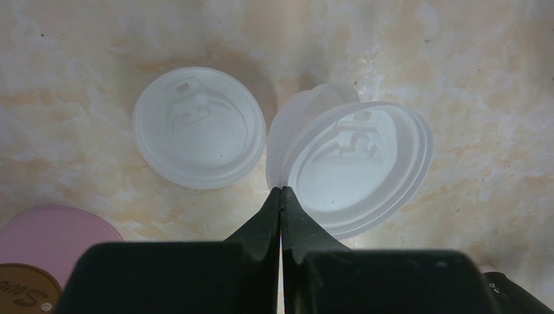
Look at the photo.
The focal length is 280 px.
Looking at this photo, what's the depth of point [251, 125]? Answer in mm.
230 millimetres
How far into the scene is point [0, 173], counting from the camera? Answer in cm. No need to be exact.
22 centimetres
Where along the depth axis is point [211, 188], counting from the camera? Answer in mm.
247 millimetres
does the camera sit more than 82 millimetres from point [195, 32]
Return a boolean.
true
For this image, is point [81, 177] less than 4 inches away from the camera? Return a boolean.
false
